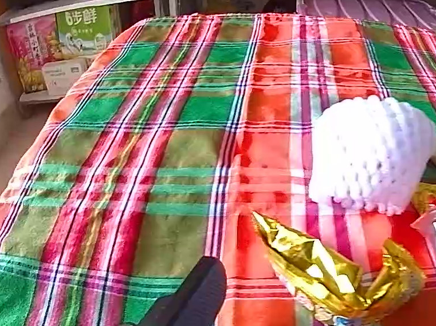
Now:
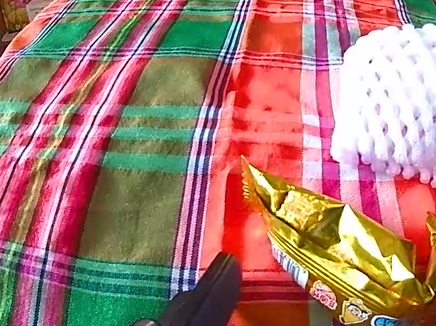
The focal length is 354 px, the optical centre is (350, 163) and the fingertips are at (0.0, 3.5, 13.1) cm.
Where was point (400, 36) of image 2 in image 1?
[351, 107]
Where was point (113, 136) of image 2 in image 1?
[152, 191]
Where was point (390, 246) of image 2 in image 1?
[342, 269]
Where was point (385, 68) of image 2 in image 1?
[342, 132]
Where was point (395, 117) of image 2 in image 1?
[350, 168]
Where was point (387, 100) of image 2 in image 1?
[344, 155]
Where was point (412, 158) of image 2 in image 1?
[364, 197]
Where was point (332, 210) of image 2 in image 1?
[307, 243]
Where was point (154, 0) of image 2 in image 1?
[170, 78]
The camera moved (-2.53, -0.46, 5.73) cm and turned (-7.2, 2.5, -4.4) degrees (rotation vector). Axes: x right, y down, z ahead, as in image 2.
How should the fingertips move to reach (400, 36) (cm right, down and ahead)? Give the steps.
In image 1: (351, 107)
Lens distortion: small
Without the rotation = (351, 107) rotated by (7.2, -2.5, 4.4) degrees = (342, 60)
Parallax in x = 342 - 400 = -58 px
Pixels from centre = 342 - 350 = -8 px
Depth = (focal length · move right - pixels from centre · move ahead) / parallax = (354 · (-2.53) - (-8) · 5.73) / (-58) = (-895.62 - (-45.84)) / (-58) = -849.78 / (-58) = 14.7 cm
Right of the camera ≈ 2.2 cm
Down from the camera ≈ -5.6 cm
Offset = (right, down, depth) - fingertips = (2.2, -5.6, 14.7) - (0.0, 3.5, 13.1) = (2.2, -9.1, 1.6) cm
Between the fingers? no
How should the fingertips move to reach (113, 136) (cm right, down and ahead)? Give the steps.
In image 1: (152, 191)
Lens distortion: too large to triangulate
Estimated depth ≈ 13.8 cm
Right of the camera ≈ -11.0 cm
Down from the camera ≈ -1.2 cm
Offset = (right, down, depth) - fingertips = (-11.0, -1.2, 13.8) - (0.0, 3.5, 13.1) = (-11.0, -4.7, 0.7) cm
Between the fingers? no
